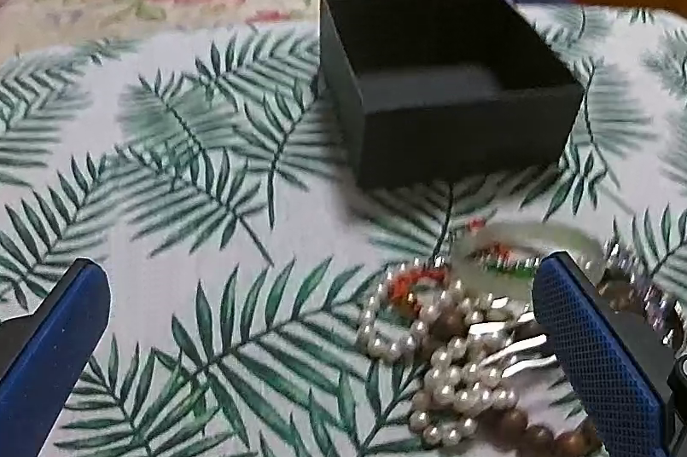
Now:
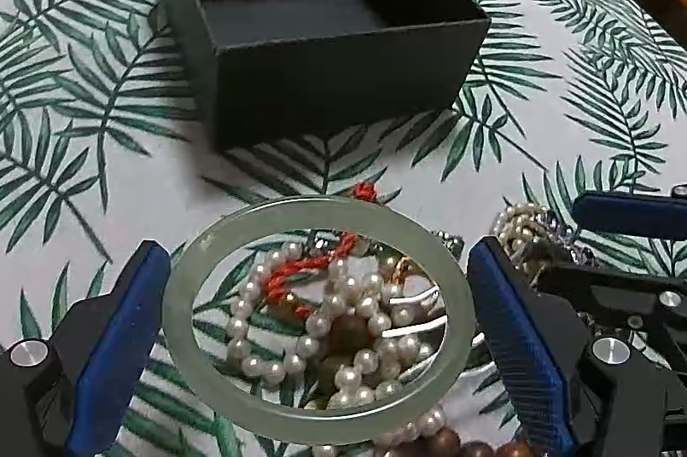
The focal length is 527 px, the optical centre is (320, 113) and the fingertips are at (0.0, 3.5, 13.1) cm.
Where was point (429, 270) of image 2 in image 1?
[525, 290]
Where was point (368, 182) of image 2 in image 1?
[481, 220]
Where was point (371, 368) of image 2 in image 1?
[460, 353]
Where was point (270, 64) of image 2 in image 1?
[407, 124]
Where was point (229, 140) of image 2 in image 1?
[373, 182]
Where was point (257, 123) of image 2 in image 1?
[396, 169]
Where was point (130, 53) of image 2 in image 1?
[295, 112]
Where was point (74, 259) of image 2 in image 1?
[243, 263]
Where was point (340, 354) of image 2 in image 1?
[439, 340]
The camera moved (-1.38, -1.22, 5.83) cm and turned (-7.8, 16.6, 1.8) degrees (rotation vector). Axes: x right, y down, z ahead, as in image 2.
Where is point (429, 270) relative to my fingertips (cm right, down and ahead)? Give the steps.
Same point in image 1: (525, 290)
Lens distortion: too large to triangulate
Estimated depth ≈ 12.3 cm
Right of the camera ≈ 2.7 cm
Down from the camera ≈ 3.9 cm
Offset = (right, down, depth) - fingertips = (2.7, 3.9, 12.3) - (0.0, 3.5, 13.1) = (2.7, 0.4, -0.8) cm
Between the fingers? maybe
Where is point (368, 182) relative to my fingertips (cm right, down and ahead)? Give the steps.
Same point in image 1: (481, 220)
Lens distortion: too large to triangulate
Estimated depth ≈ 21.0 cm
Right of the camera = (x - centre x) × depth / focal length = (368 - 320) × 21.0 / 527 = 1.9 cm
Down from the camera = (y - centre y) × depth / focal length = (182 - 113) × 21.0 / 527 = 2.7 cm
Offset = (right, down, depth) - fingertips = (1.9, 2.7, 21.0) - (0.0, 3.5, 13.1) = (1.9, -0.8, 7.9) cm
Between the fingers? no
